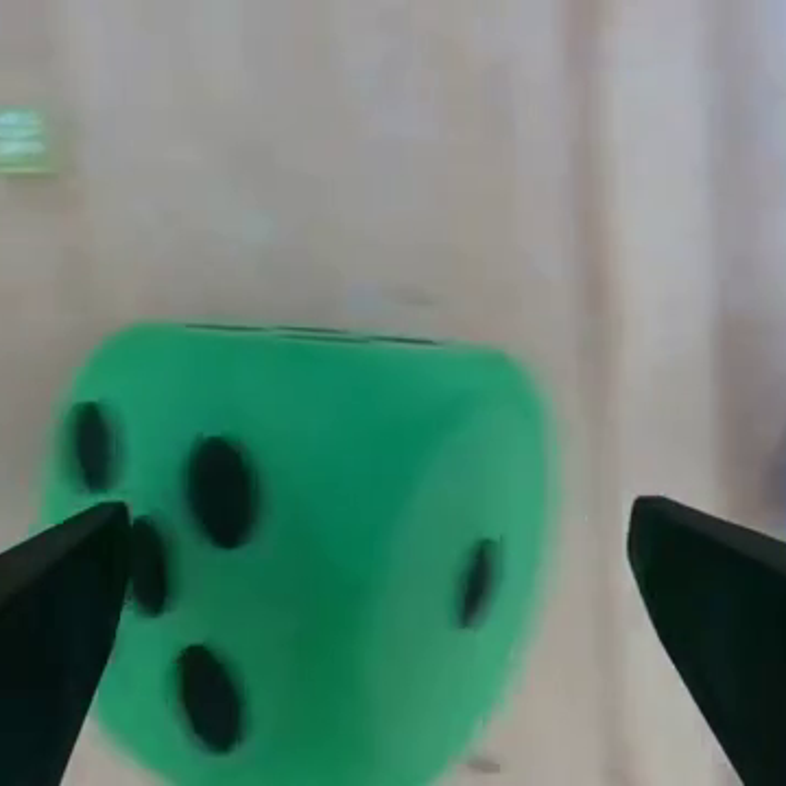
Measuring the gap starting at the green die at (9, 127) and ending at the gripper, which direction would the ruler point, from the camera's view, left or right? right
If you push the green die at (9, 127) sideways from its right side, as seen from the camera, does it move toward the gripper or away from the gripper? away from the gripper
